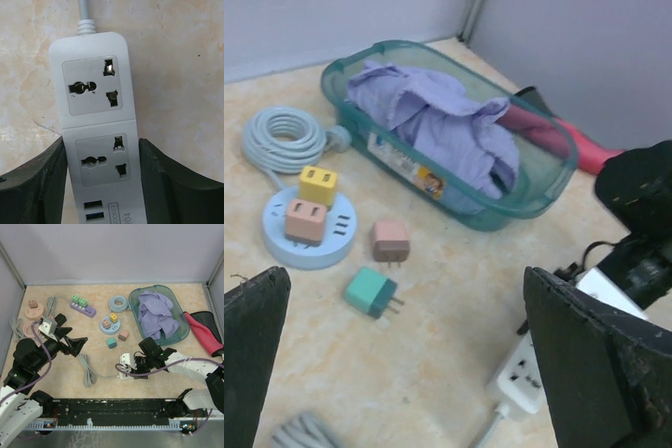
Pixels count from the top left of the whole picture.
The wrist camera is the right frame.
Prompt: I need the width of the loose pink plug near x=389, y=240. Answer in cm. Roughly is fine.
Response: about 5 centimetres

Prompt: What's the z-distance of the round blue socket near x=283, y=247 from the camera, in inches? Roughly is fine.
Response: about 17 inches

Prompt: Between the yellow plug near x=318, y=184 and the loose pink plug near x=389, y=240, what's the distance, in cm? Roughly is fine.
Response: about 11 centimetres

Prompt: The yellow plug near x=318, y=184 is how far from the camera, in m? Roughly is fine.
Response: about 0.45 metres

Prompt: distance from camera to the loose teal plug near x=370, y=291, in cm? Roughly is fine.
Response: about 43 centimetres

